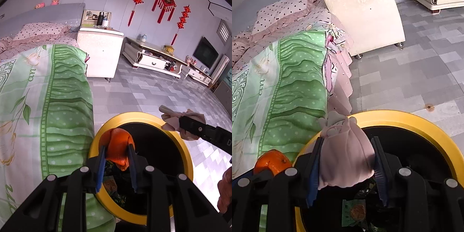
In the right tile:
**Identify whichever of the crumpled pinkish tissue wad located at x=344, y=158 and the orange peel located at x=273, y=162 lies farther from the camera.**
The orange peel

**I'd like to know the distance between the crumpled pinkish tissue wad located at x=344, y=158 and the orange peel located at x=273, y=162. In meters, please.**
0.114m

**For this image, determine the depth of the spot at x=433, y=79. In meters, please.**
0.867m

